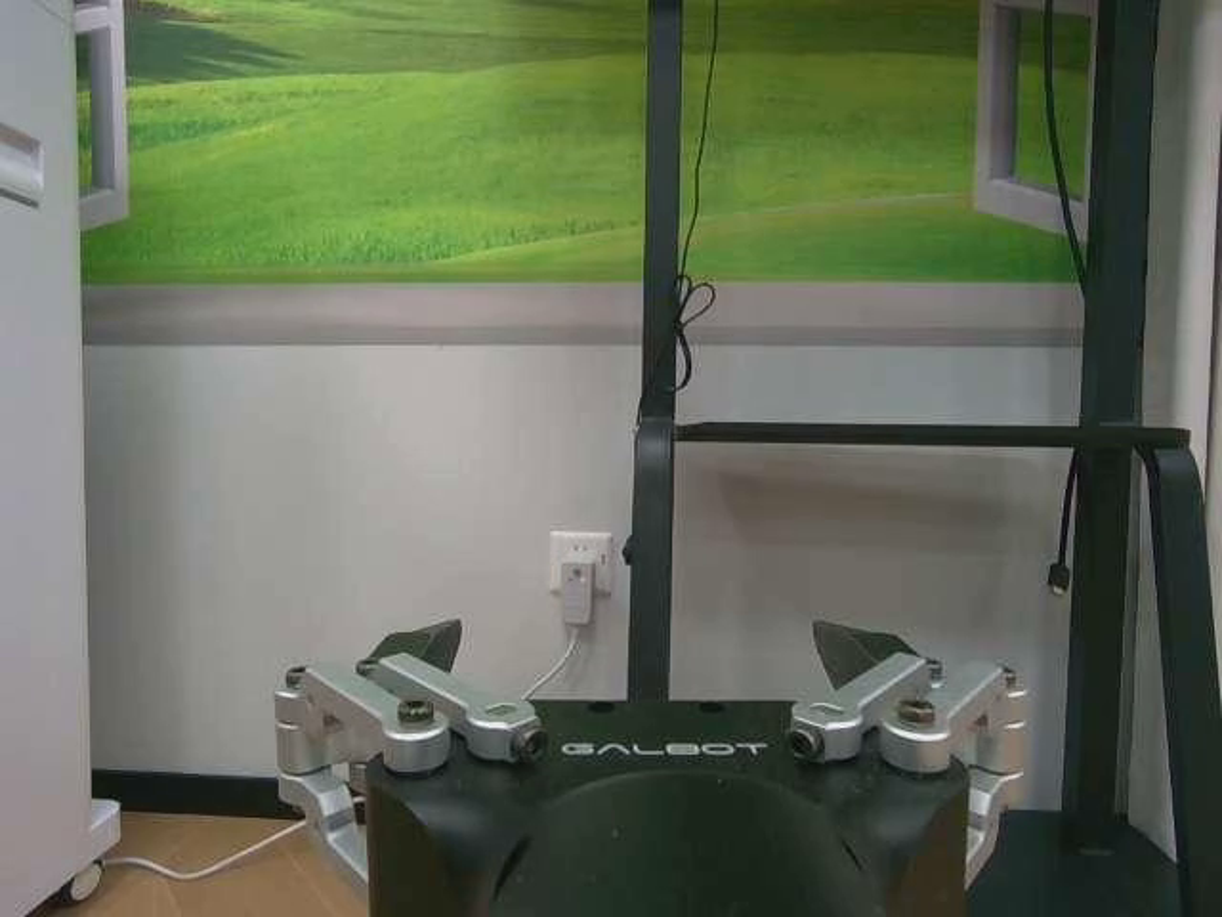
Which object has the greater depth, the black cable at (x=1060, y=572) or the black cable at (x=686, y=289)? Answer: the black cable at (x=686, y=289)
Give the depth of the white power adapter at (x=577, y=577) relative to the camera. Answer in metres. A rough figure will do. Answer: ~1.00 m
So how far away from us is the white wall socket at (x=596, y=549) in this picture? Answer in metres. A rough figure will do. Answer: ~1.03 m
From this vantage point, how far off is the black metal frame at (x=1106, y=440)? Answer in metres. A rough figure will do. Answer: ~0.68 m
